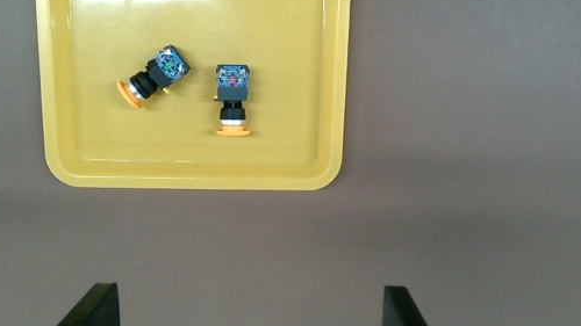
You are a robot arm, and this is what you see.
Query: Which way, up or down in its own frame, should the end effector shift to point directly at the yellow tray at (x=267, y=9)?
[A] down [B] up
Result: B
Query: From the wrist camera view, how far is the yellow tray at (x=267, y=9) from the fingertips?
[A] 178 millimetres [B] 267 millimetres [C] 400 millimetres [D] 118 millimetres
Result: C
